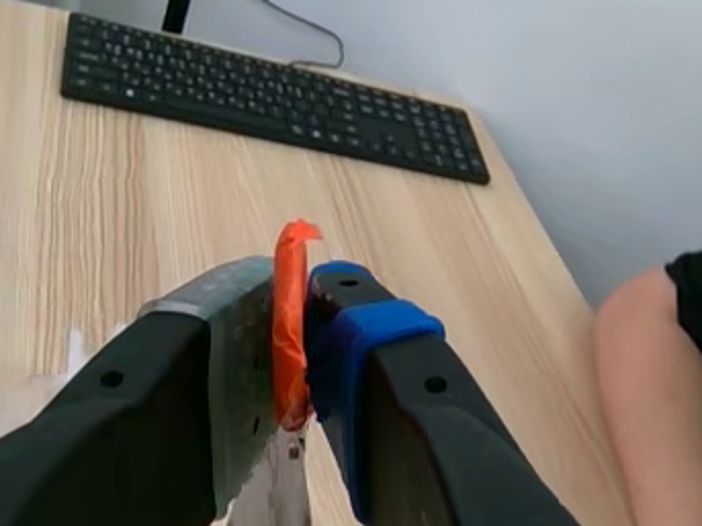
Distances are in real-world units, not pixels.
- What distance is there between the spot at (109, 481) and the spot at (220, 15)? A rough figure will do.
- 41 inches
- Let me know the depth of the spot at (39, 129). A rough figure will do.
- 25 inches
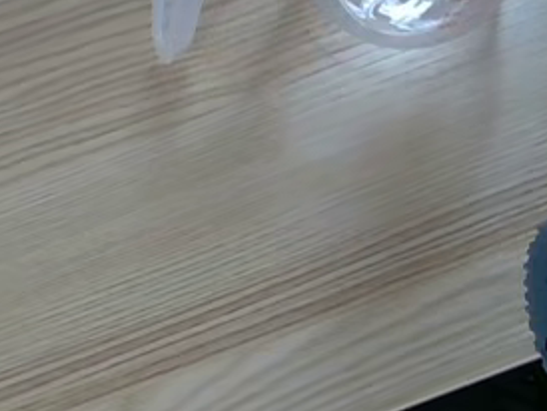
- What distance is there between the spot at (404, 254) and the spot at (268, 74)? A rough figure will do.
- 3 inches
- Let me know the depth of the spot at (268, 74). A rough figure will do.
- 12 inches
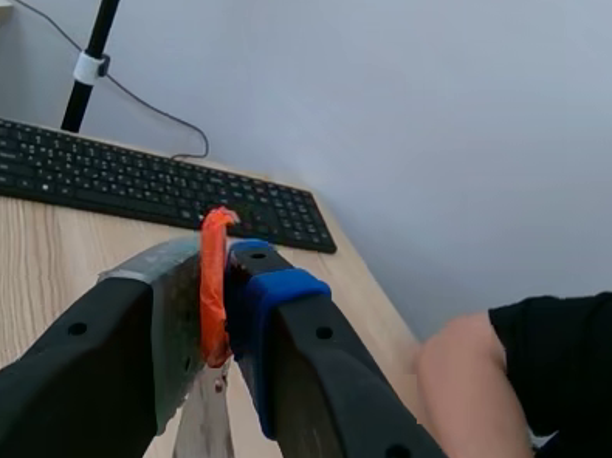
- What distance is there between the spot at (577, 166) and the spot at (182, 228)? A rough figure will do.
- 19 inches
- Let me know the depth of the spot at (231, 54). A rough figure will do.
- 34 inches
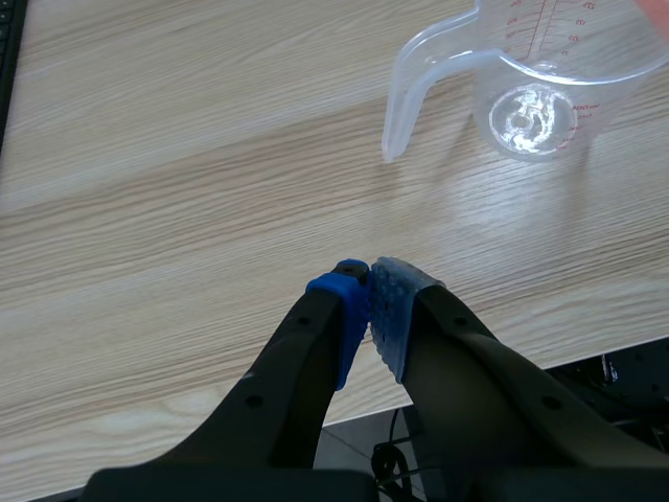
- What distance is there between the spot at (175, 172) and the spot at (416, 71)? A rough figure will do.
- 7 inches
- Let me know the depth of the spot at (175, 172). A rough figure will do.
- 12 inches
